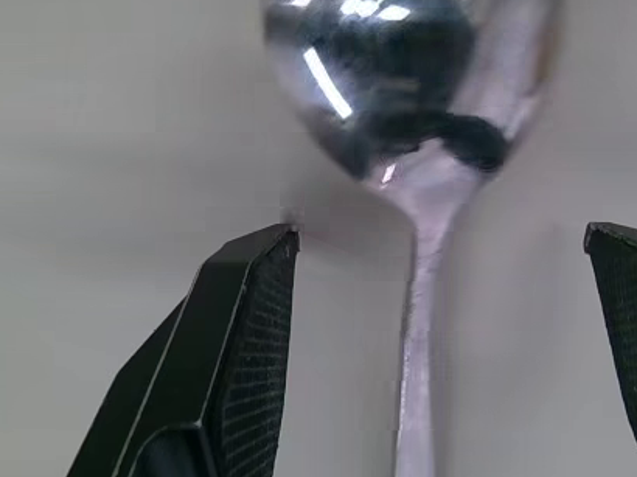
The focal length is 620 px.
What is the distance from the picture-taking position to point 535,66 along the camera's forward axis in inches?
3.52

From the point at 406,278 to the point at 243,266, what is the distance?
0.038 meters

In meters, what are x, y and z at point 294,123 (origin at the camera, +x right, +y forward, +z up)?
(-0.004, 0.100, 0.019)

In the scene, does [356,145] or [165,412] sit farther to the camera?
[356,145]

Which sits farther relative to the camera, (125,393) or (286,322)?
(286,322)

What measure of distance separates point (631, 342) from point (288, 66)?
0.062m

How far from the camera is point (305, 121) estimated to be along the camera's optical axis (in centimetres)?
9.1

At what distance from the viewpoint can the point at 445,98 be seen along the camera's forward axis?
8.5 centimetres

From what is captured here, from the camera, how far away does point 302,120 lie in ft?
0.328

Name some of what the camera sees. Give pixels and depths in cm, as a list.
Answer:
- metal spoon [410, 115]: 8.6 cm

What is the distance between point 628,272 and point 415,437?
5.5cm

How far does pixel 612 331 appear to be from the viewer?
0.302 ft

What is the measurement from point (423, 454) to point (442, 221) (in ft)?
0.165

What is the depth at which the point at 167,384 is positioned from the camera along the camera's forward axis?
0.206ft

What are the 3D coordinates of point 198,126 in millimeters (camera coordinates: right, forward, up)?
(-19, 98, 18)

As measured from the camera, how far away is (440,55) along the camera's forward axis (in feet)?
0.270

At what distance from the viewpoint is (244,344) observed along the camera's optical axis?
7.0 cm
